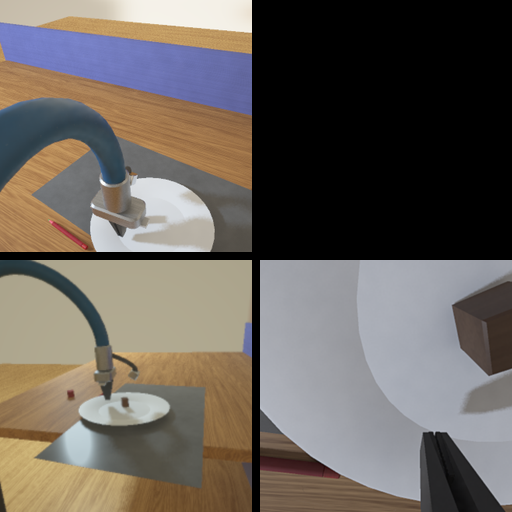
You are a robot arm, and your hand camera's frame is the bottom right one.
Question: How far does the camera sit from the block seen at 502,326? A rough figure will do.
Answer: 2 in

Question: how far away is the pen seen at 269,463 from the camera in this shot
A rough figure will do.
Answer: 5 in

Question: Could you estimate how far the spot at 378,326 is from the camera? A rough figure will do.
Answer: 3 in

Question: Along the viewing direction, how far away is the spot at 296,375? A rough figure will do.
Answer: 3 in

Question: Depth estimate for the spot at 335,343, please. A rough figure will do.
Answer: 3 in

